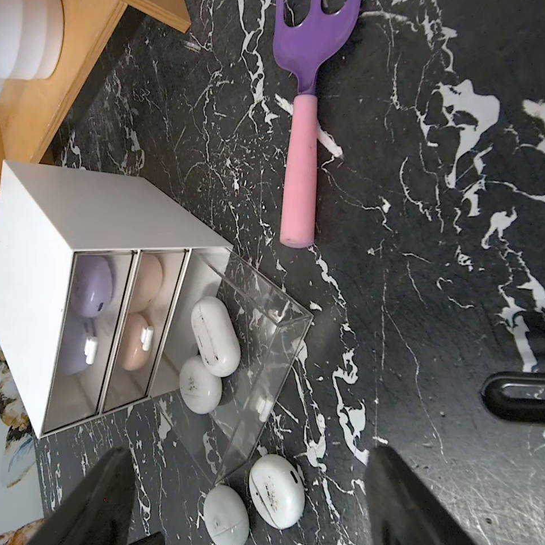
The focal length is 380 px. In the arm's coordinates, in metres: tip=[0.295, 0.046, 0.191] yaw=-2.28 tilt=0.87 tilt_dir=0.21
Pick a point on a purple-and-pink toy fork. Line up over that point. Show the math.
Purple-and-pink toy fork: pixel (305, 80)
Going straight down, the gripper lands at: (460, 345)
Offset right in the image ≈ -0.099 m
Offset up in the image ≈ 0.171 m
Image right, in the arm's axes = (cos(yaw), sin(yaw)) = (cos(-2.28), sin(-2.28)) = (-0.651, -0.759)
Image up, in the arm's axes = (-sin(yaw), cos(yaw)) = (0.759, -0.651)
Move = offset right × image right + offset up × image up = -0.099 × (-0.651, -0.759) + 0.171 × (0.759, -0.651) = (0.194, -0.036) m
Goal = tip + move = (0.295, 0.046) + (0.194, -0.036) = (0.489, 0.010) m
Length of the move = √(0.194² + (-0.036)²) = 0.197 m
Lined up before the move (within 0.02 m)? 0.197 ≥ 0.02, so no
